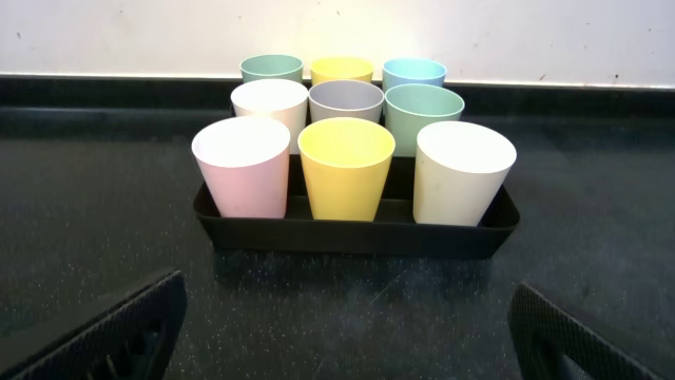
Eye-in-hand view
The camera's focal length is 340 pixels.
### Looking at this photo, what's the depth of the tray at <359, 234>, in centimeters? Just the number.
26.7

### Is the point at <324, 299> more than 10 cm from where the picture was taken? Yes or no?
Yes

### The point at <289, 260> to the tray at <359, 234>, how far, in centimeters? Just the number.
6.2

